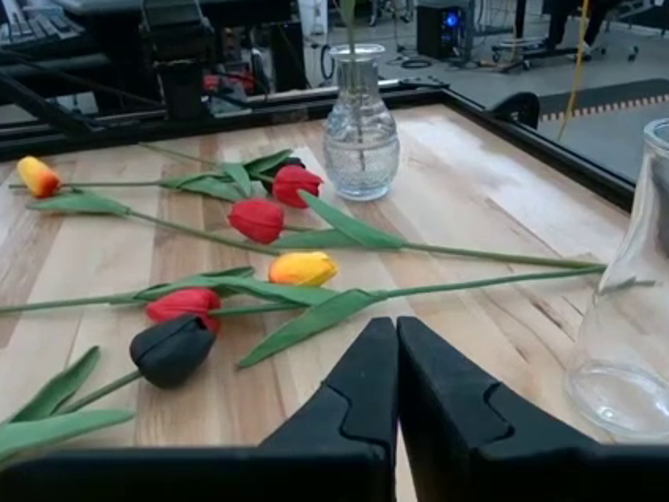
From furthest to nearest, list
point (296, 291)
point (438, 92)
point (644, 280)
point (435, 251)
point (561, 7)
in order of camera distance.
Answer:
point (561, 7) > point (438, 92) > point (435, 251) > point (296, 291) > point (644, 280)

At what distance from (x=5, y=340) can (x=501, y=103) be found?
1.932ft

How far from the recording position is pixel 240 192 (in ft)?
1.667

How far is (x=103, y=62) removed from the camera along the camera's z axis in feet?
3.461

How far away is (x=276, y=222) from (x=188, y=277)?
8.5cm

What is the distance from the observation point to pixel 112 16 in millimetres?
914

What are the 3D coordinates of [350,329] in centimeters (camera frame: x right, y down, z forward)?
(1.0, 5.0, 32.6)

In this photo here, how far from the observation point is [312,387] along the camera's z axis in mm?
286

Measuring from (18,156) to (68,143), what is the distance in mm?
64

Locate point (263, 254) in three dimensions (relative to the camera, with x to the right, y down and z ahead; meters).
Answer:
(-0.057, 0.003, 0.417)

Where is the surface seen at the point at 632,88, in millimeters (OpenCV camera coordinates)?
(2202, -1199, 3685)

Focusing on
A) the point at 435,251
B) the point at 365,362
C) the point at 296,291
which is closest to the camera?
the point at 365,362

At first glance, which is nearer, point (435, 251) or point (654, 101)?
point (435, 251)

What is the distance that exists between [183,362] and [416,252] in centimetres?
20.2

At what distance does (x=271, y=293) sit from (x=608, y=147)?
9.879ft

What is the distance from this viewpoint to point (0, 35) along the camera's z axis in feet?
3.465

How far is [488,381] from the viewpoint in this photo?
0.073m

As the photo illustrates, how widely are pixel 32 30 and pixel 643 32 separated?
595.7cm

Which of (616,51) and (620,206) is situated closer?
(620,206)

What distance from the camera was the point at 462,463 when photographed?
0.061m

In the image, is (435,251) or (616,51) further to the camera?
(616,51)

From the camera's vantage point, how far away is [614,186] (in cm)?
45.3

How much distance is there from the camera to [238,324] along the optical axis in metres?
0.339
